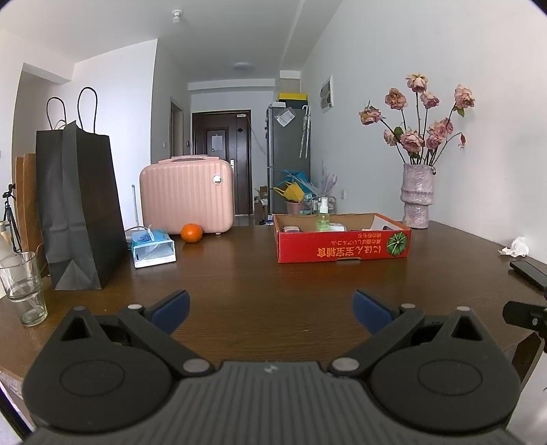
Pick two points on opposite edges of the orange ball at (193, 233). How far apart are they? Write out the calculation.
Actual size ≈ 6.5 cm
Opposite edges: (180, 233), (202, 233)
Size in pixels = 202 − 180 = 22 px
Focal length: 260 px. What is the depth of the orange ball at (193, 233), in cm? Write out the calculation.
Depth = focal length × actual size / size in pixels = 260 × 6.5 / 22 = 76.8 cm
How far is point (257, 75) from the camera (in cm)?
408.7
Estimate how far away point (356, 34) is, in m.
1.52
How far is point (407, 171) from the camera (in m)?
0.85
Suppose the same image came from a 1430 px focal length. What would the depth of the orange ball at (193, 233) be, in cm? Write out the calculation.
Depth = focal length × actual size / size in pixels = 1430 × 6.5 / 22 = 422.5 cm
